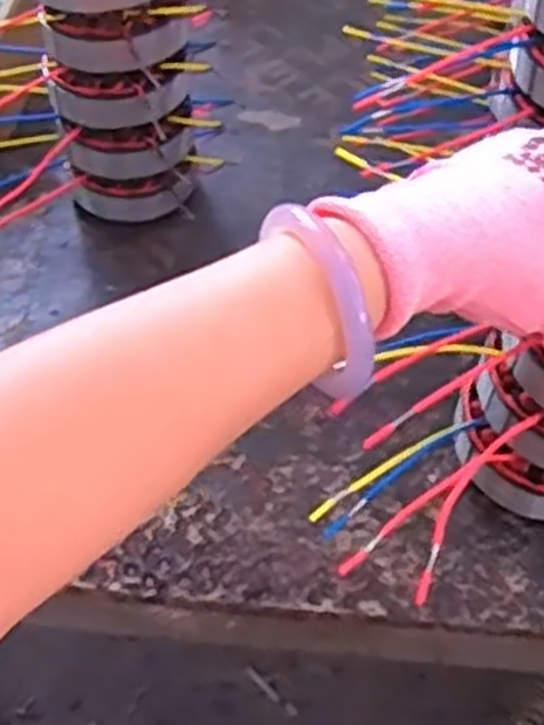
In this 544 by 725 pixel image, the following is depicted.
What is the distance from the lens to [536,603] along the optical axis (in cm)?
47.7

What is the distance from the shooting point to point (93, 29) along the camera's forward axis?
0.488 m

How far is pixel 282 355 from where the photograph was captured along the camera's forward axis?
306mm

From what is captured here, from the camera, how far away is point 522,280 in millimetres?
331

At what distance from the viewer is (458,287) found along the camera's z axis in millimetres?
327

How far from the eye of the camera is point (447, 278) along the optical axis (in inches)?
12.71

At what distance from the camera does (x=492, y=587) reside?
48.1 centimetres

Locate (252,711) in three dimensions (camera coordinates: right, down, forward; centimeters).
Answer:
(-2.1, 33.2, 99.6)

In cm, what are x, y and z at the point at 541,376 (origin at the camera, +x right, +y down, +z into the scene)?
(12.1, 0.4, 43.9)

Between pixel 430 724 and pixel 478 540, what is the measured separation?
56.6 cm

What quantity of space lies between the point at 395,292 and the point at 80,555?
5.13 inches

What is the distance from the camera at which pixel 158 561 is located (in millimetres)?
485

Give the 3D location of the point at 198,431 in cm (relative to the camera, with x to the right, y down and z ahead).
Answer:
(-2.3, 2.0, 30.3)

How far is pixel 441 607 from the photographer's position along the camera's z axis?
1.566ft

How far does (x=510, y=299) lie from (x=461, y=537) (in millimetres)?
191

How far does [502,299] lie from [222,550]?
21.6 centimetres

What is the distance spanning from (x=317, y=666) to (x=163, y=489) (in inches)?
29.58
